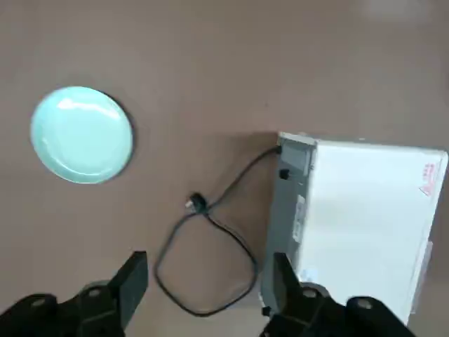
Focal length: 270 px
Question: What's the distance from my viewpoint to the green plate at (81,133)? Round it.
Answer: About 53 cm.

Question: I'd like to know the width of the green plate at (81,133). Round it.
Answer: About 19 cm.

